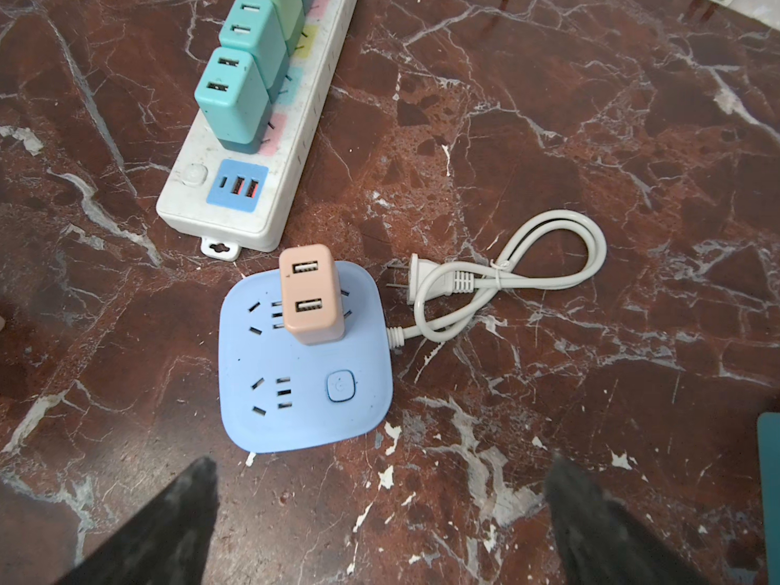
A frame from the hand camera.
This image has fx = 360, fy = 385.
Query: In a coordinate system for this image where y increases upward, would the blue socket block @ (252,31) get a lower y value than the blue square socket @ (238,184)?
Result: No.
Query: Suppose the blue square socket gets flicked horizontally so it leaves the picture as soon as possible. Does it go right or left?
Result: Left.
